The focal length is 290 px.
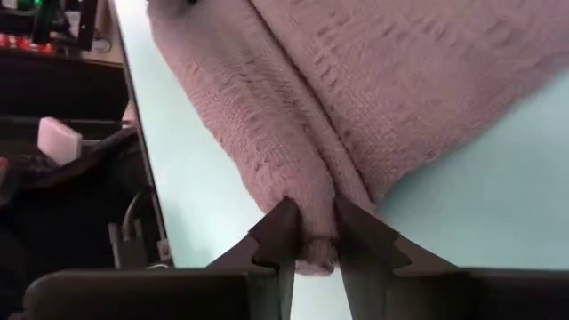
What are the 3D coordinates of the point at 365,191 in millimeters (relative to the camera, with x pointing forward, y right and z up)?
(117, 33, -12)

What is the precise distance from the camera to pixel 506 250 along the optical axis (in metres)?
0.114

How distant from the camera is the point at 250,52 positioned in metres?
0.139

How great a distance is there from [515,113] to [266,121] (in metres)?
0.092

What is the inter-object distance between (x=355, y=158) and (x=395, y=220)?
4.1cm

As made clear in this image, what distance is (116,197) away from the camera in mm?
721

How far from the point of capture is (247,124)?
0.116m

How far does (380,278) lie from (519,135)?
0.273 feet

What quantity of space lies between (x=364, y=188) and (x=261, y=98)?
57mm

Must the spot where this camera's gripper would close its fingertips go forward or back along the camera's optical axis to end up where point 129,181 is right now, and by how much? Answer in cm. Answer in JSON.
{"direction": "forward", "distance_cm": 60.6}

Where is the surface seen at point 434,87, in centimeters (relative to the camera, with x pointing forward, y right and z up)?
(11.1, 5.8, 2.9)

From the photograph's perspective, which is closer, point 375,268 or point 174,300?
point 174,300

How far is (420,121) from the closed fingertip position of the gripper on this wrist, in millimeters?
55

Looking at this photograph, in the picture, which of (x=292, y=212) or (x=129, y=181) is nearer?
(x=292, y=212)

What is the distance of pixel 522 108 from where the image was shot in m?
0.102

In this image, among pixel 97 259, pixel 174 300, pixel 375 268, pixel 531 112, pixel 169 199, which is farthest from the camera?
pixel 97 259

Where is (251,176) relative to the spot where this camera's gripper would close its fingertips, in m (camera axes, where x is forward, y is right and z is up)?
(0.001, -0.024, 0.013)

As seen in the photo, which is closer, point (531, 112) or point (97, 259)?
point (531, 112)

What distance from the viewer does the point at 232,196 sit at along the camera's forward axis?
0.707 feet

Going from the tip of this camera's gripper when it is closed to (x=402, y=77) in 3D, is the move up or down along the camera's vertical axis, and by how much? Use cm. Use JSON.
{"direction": "up", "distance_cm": 5.2}

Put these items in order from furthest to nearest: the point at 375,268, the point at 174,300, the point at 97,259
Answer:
the point at 97,259 → the point at 375,268 → the point at 174,300

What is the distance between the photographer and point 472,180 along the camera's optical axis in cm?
11.7

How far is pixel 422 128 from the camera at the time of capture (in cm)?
11.2

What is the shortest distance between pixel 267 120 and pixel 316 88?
0.030 meters

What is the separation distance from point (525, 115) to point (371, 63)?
0.059 metres

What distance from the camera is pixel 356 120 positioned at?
0.395 ft

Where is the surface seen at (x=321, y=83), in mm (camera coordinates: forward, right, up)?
(128, 16, 35)
